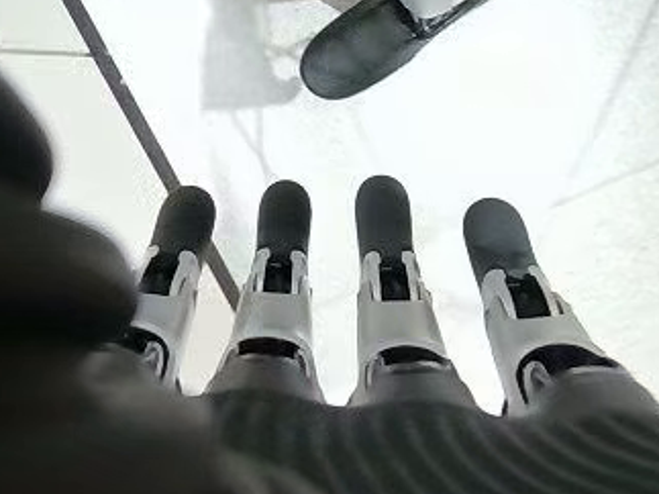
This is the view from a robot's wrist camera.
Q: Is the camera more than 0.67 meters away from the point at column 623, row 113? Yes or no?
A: No.
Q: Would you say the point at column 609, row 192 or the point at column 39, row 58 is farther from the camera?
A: The point at column 609, row 192.
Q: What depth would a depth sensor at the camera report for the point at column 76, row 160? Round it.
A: 0.36 meters.
